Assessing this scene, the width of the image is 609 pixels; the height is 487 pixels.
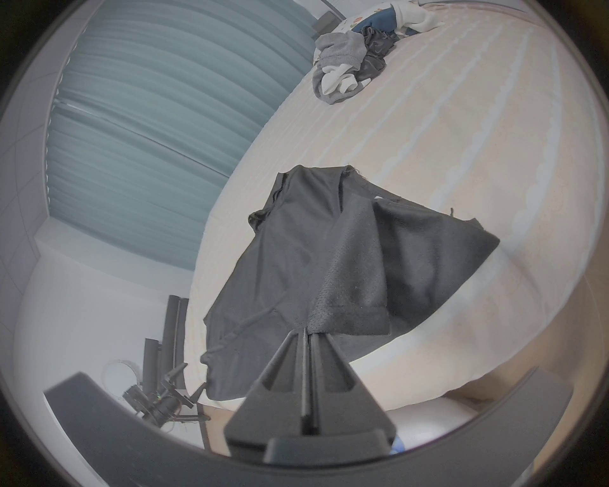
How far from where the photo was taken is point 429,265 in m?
0.109

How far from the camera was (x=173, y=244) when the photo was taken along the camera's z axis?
1814mm

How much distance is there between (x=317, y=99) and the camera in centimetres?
44.0

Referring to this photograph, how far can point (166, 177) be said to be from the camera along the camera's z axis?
127.3 centimetres

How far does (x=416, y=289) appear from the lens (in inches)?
4.35

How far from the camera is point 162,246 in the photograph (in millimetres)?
1771

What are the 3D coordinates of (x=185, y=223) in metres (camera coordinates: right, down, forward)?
(-1.398, -0.246, 1.676)

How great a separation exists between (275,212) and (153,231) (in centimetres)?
217.4

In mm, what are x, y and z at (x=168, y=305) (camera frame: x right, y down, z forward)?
(-1747, 788, 1668)

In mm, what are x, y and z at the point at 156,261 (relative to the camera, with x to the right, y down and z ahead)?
(-2143, 250, 1892)

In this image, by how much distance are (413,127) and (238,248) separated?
478mm

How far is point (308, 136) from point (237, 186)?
0.556 meters

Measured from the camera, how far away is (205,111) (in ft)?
3.389

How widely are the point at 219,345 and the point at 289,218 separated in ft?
1.175

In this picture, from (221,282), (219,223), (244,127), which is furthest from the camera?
(244,127)

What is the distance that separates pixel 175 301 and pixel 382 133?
8.407ft

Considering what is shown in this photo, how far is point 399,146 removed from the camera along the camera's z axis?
0.177 meters

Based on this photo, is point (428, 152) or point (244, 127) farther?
point (244, 127)

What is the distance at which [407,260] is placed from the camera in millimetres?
124

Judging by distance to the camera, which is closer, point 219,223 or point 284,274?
point 284,274

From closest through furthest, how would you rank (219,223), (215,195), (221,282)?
(221,282)
(219,223)
(215,195)

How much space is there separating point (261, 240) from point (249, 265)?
63 millimetres
